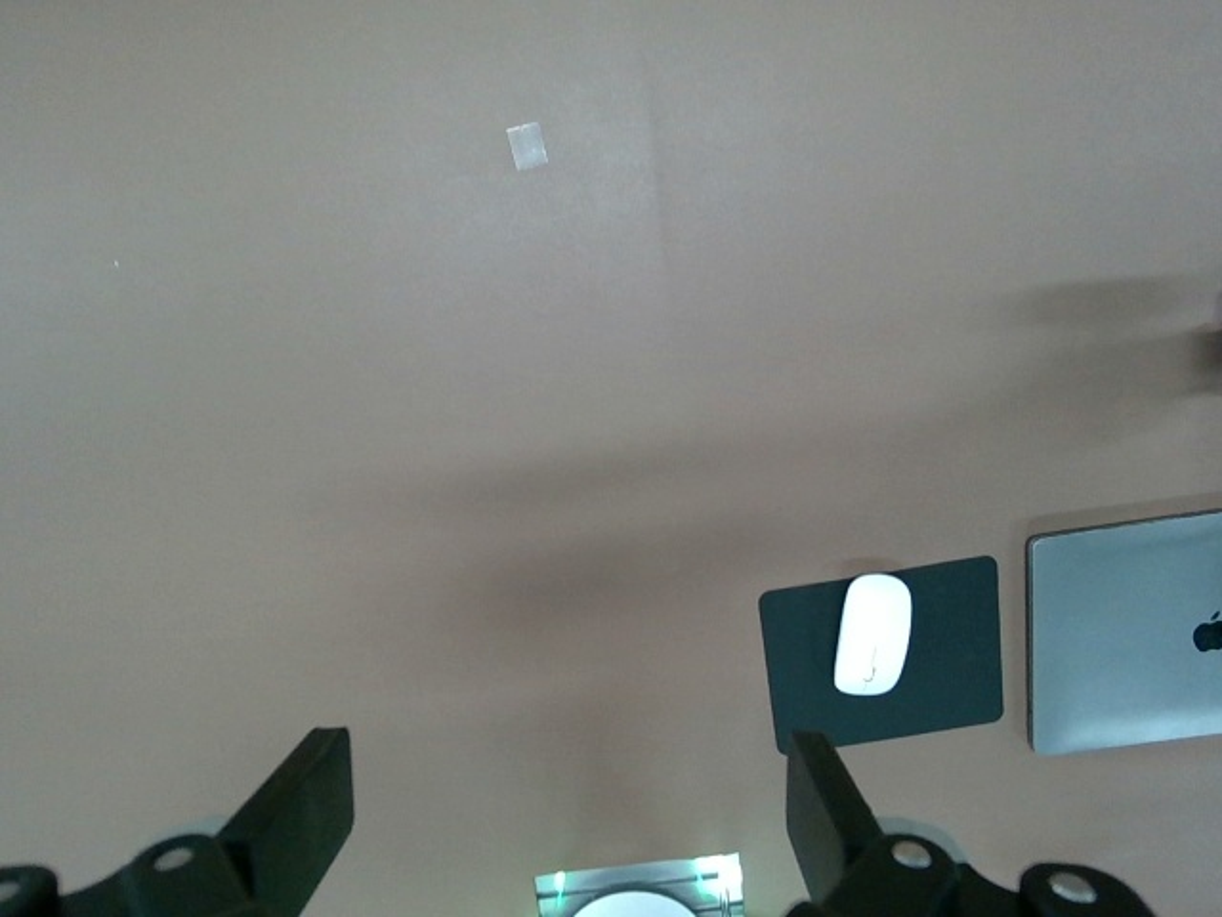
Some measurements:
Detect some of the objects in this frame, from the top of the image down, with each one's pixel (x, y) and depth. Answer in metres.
1. white tape piece: [526, 142]; 0.547 m
2. white computer mouse: [877, 612]; 0.624 m
3. silver laptop: [1125, 619]; 0.640 m
4. black mouse pad: [951, 677]; 0.657 m

